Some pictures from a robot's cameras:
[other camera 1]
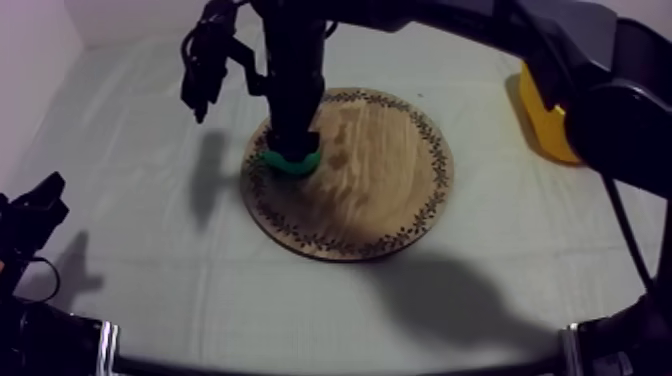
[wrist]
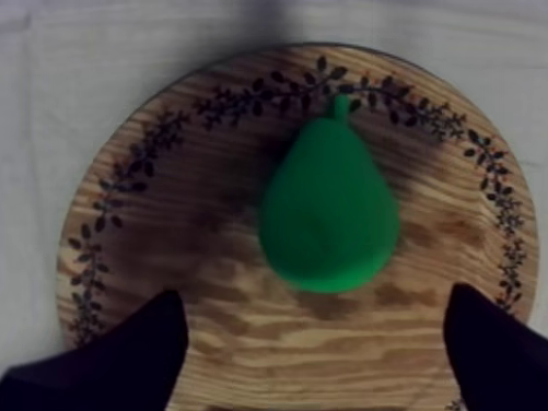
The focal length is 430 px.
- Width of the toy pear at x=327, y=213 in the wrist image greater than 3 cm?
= yes
